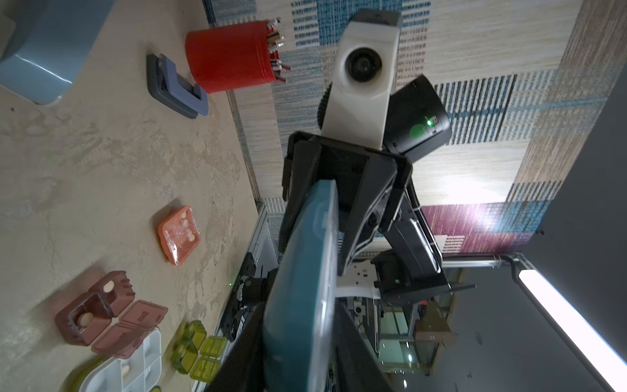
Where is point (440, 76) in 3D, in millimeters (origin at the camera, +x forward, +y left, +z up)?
(534, -337, 260)

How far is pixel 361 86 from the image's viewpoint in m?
0.15

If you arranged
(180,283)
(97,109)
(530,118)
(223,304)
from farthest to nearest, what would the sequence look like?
(530,118), (223,304), (180,283), (97,109)

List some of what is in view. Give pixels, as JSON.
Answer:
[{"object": "light blue pillbox", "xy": [304, 254]}, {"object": "pale-blue case", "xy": [38, 57]}]

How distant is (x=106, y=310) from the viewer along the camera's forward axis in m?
0.21

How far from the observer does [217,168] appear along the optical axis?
1.606ft

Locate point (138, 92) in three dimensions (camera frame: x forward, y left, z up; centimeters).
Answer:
(29.3, 22.0, 12.3)

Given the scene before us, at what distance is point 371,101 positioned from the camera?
5.94 inches

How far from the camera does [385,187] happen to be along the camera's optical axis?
15.1cm

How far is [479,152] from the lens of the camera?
2.019 feet

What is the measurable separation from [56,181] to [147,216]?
10.7 centimetres

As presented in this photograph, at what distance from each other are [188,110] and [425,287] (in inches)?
20.39

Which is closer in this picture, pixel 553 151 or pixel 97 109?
pixel 97 109

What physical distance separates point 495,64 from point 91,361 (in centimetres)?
84.2

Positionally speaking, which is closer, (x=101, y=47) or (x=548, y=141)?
(x=101, y=47)

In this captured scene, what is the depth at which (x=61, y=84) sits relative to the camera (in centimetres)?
16.9

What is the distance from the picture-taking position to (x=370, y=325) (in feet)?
2.76

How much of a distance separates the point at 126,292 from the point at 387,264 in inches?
17.09
